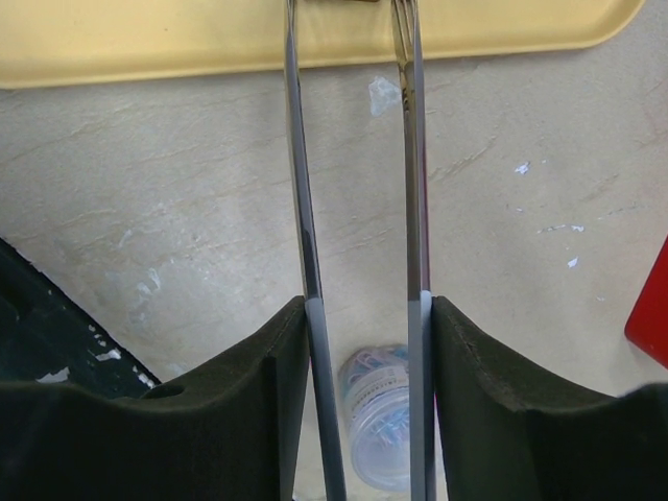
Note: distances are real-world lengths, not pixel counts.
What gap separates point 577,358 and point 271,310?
20.4cm

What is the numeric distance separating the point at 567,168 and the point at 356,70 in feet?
0.41

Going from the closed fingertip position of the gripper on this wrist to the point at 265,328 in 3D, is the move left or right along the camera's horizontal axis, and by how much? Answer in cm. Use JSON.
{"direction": "left", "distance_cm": 2.9}

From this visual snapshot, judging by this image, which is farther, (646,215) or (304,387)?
(646,215)

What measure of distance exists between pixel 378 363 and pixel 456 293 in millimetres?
60

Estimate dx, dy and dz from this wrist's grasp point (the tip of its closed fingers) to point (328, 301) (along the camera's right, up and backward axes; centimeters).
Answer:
(-1.5, -1.0, -9.9)

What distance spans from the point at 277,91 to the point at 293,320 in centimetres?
12.6

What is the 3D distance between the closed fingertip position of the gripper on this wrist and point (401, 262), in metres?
0.10

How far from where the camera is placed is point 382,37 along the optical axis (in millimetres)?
200

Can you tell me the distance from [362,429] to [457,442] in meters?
0.15

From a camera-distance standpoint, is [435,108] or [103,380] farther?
[103,380]

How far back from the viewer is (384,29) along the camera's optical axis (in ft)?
0.65

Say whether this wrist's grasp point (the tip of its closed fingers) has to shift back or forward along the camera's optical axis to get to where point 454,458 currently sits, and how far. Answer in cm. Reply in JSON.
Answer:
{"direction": "back", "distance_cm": 5.9}

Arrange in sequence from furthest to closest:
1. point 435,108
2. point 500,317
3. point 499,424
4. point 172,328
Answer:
point 500,317 > point 172,328 > point 435,108 > point 499,424

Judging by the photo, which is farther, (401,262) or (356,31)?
(401,262)

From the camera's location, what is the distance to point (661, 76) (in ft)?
0.74

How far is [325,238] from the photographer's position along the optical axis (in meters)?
0.23

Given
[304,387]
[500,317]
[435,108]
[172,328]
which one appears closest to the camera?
[304,387]

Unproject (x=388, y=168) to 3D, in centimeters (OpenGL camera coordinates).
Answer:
(2.8, 4.1, -22.6)

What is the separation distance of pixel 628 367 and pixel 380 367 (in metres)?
0.19

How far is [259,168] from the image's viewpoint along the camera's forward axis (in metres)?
0.22

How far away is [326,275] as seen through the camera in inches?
9.53

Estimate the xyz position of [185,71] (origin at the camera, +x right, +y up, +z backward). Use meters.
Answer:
(-0.059, 0.071, -0.187)

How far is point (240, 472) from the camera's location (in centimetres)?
6.6

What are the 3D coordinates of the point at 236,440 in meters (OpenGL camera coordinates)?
(-0.013, -0.027, -0.064)

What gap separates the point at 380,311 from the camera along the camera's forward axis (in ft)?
0.83

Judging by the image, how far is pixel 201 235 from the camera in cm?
22.6
